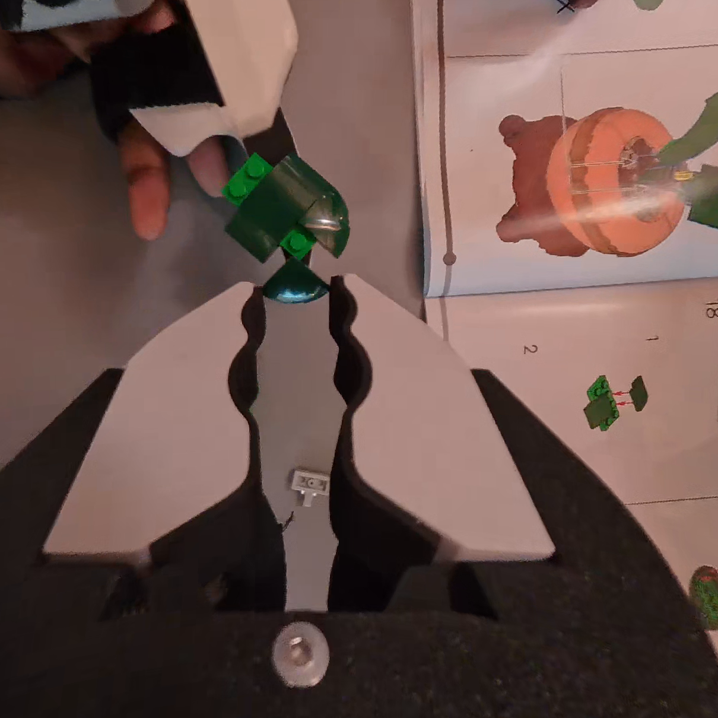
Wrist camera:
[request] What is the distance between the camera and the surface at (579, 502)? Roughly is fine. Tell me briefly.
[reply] 75mm from the camera.
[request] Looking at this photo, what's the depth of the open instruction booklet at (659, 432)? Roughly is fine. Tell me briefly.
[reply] Approximately 227mm.
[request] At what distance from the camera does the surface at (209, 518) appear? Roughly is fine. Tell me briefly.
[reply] The surface at (209, 518) sits about 67mm away.
